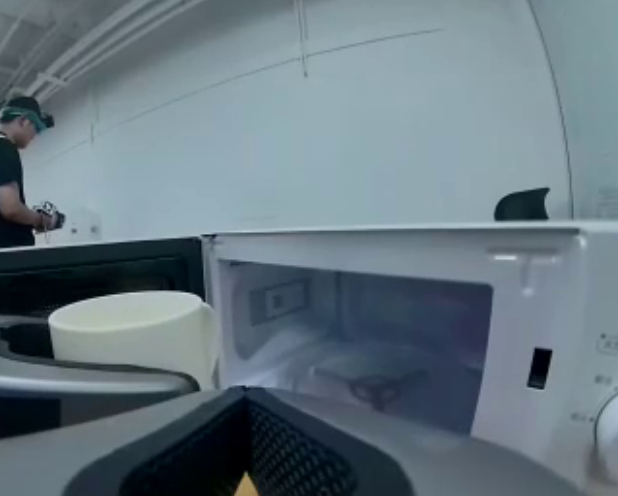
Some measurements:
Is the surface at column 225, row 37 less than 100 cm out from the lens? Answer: no
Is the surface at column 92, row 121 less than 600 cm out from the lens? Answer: yes
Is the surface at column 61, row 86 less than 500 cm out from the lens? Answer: yes
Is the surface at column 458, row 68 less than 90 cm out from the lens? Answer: no
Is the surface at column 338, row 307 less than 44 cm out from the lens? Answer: no
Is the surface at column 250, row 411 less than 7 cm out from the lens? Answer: no
